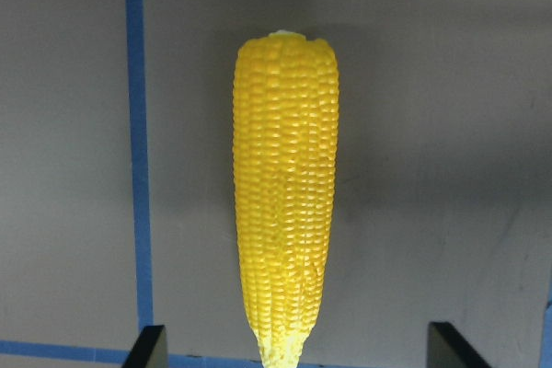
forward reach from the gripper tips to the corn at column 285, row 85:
0.04 m
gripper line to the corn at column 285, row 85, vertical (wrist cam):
Up: 0.10 m
